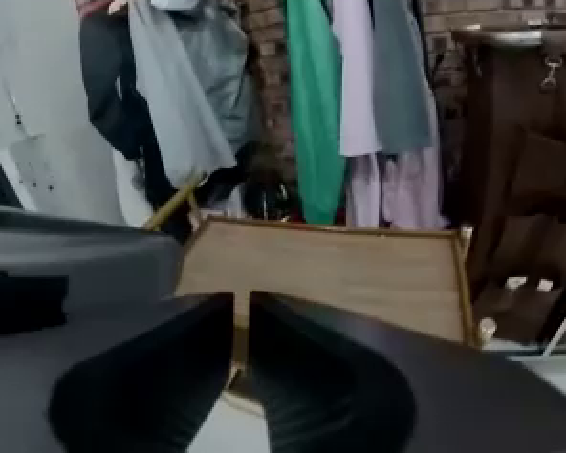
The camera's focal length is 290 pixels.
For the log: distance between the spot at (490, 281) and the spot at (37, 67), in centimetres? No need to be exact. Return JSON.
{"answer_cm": 201}
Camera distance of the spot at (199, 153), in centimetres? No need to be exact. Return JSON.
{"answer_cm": 86}
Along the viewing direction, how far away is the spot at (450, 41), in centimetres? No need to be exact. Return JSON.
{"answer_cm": 75}
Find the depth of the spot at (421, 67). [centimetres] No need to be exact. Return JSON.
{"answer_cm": 47}
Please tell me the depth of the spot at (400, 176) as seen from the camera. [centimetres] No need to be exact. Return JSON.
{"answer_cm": 75}
